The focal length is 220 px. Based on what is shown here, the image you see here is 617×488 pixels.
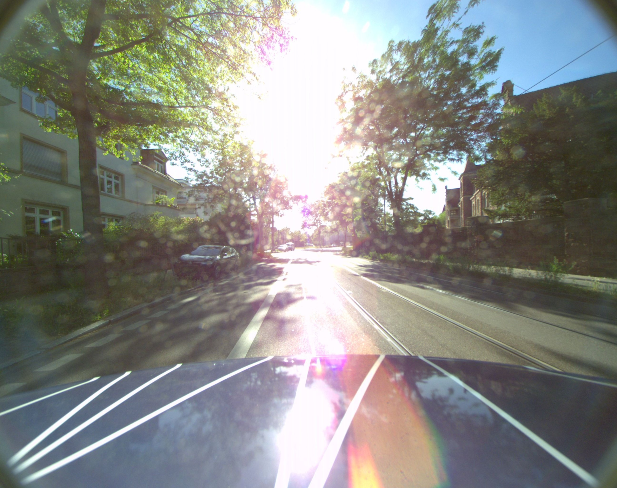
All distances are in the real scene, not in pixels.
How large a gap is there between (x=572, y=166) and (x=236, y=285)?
17.3 metres

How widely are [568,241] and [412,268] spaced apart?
620cm

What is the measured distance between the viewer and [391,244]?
80.8ft

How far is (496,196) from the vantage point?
17.1 metres

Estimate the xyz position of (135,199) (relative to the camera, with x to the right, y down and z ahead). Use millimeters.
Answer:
(-14145, -3819, 17624)

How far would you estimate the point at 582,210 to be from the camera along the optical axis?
783cm

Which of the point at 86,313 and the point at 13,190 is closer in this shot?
the point at 86,313

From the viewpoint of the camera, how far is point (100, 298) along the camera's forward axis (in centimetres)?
535

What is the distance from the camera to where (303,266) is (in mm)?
16055

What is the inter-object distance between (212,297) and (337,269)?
323 inches

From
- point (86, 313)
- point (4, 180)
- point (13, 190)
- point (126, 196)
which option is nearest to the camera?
point (86, 313)

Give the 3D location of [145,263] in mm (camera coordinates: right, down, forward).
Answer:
(-8745, 915, 11549)

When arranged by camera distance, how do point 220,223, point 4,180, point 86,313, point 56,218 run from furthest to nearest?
point 220,223 > point 56,218 > point 4,180 > point 86,313

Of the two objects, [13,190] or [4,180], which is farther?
[13,190]

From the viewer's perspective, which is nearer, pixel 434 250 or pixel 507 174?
pixel 507 174

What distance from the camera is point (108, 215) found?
15107mm

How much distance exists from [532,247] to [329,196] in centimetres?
2319

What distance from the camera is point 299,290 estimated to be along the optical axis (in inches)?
308

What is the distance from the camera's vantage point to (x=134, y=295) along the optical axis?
6271 millimetres

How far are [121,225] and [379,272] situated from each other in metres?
13.7

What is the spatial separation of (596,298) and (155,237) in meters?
18.7

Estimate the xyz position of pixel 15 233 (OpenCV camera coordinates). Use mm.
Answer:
(-13767, -612, 10145)

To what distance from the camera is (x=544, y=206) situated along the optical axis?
14.8 m
